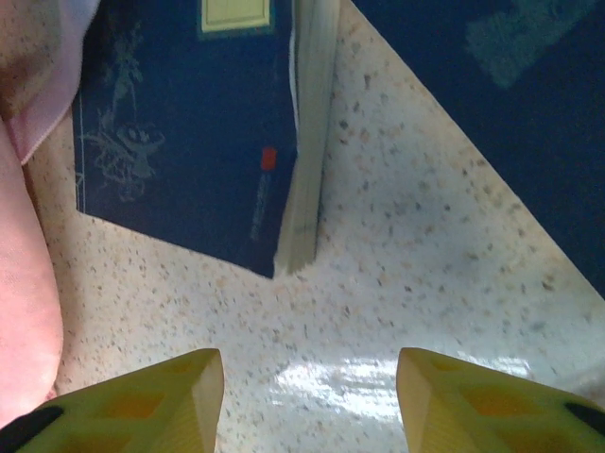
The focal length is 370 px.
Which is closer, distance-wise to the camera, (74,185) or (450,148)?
(450,148)

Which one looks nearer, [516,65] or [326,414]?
[516,65]

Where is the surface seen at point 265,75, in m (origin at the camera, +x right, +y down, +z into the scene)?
(-0.012, -0.048, 0.115)

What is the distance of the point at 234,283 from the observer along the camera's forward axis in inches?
6.22

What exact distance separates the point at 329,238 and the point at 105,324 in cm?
14.6

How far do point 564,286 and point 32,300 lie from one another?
224 millimetres

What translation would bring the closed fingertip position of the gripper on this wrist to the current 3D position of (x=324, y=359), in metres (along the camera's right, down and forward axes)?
(0.007, 0.016, 0.051)

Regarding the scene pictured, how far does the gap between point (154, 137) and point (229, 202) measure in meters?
0.047

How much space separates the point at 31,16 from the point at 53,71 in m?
0.031

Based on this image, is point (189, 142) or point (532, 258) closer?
point (532, 258)

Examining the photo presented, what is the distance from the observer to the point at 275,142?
0.117 metres

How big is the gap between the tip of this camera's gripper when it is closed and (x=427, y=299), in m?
0.051

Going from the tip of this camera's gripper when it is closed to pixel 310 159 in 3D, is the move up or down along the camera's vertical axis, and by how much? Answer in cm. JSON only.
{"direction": "up", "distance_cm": 5.8}

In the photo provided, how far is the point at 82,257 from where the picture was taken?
20.3 centimetres

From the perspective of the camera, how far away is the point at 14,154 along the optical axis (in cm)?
18.4

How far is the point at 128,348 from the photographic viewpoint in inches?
7.79

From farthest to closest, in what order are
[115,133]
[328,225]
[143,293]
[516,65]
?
[143,293] > [115,133] > [328,225] > [516,65]

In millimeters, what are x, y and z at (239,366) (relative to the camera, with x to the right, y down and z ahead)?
(-29, 61, 164)

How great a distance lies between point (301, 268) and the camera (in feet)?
0.423

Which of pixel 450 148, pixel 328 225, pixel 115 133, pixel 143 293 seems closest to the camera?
pixel 450 148

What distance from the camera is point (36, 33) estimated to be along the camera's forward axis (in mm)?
188

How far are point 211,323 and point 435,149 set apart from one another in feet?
0.392

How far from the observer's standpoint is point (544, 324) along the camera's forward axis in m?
0.109

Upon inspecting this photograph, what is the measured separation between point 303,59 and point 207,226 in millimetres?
66

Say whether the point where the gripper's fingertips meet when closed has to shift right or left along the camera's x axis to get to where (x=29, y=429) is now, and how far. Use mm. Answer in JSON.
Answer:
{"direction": "left", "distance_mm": 44}

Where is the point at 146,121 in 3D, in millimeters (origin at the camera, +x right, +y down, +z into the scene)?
(-64, -44, 149)

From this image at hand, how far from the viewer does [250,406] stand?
16.6 centimetres
